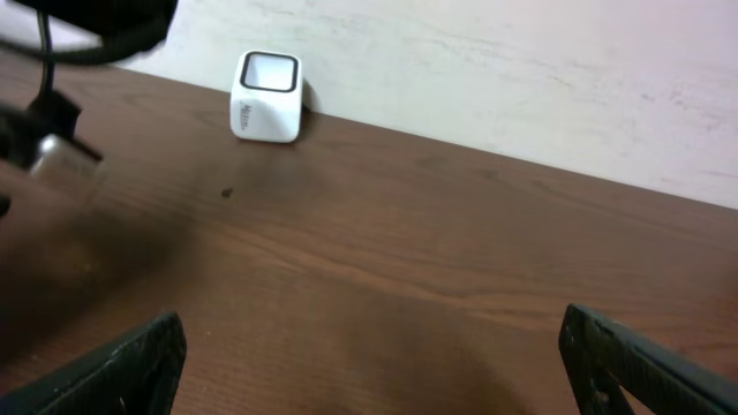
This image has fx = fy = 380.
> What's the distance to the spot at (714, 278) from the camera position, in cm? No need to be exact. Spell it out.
Forty centimetres
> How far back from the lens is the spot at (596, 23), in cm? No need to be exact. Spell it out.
Forty-six centimetres
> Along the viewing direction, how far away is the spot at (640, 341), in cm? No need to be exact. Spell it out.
Seven centimetres
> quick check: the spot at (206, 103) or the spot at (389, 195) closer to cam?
The spot at (389, 195)
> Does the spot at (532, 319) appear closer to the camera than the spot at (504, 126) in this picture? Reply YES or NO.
YES
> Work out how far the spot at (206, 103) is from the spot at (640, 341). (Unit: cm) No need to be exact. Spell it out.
Sixty centimetres
